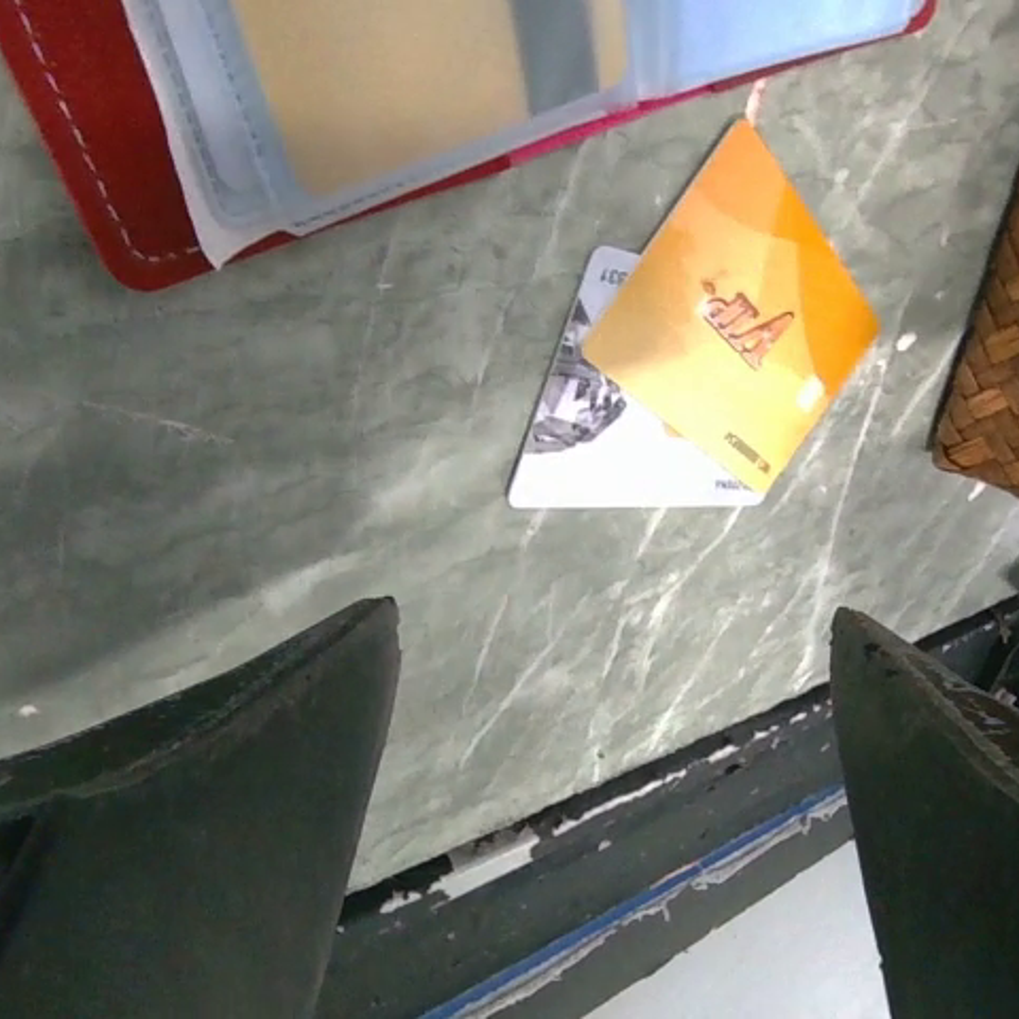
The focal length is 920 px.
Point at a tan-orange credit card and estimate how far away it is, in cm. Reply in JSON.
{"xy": [735, 330], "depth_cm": 20.1}
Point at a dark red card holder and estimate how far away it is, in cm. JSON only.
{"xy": [111, 181], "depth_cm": 10.6}
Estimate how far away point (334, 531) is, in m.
0.160
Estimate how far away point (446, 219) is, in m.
0.143
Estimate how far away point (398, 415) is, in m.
0.156
